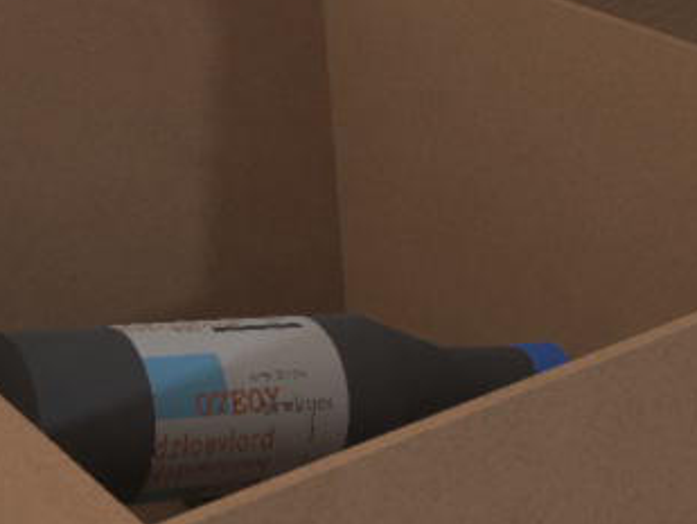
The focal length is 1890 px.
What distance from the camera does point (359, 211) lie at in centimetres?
87.7

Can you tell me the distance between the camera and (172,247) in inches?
33.42

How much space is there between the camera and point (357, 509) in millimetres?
421

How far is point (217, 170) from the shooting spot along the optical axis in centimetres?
84.9

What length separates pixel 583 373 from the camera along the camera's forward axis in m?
0.45

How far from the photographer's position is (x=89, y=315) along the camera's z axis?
2.743 feet

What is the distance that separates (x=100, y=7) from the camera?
2.598 ft
